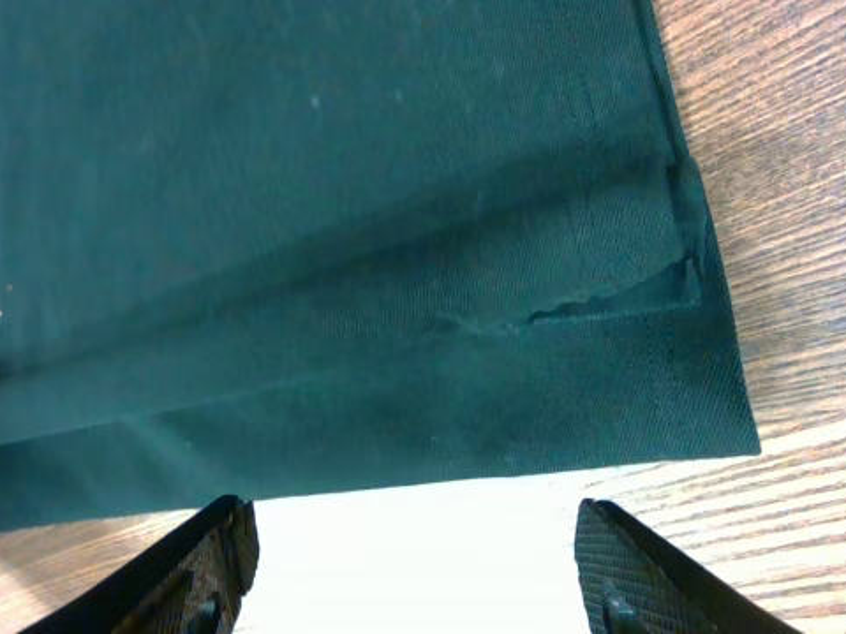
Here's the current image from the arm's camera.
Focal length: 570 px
- What is the current distance between the fingertips and the black cloth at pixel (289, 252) in cm?
- 12.1cm
